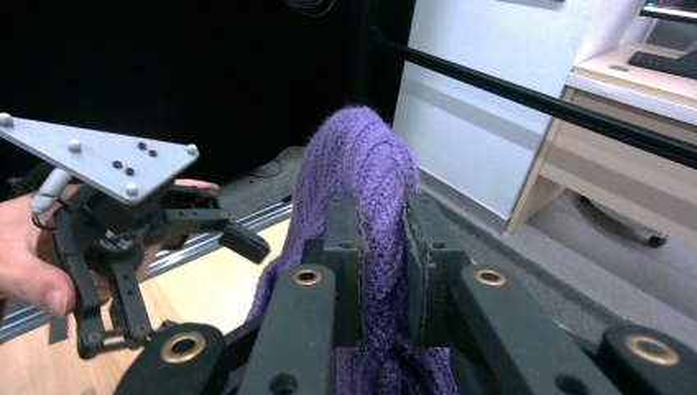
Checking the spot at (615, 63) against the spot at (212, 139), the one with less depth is the spot at (615, 63).
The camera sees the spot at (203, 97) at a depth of 1.35 m.
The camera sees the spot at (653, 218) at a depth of 1.14 m.
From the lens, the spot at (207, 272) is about 0.57 m away.
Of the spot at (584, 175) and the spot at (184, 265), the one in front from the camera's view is the spot at (184, 265).
